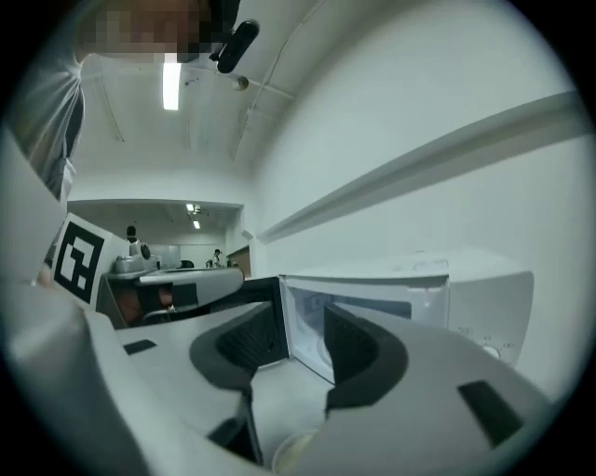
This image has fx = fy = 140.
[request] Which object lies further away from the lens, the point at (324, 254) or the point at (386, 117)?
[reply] The point at (324, 254)
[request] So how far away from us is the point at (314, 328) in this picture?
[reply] About 37.9cm
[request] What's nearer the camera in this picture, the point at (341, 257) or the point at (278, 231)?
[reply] The point at (341, 257)
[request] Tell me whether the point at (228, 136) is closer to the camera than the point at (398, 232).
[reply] No
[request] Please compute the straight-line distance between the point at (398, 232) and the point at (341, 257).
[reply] About 46.4cm
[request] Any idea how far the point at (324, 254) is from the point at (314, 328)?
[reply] About 85.9cm
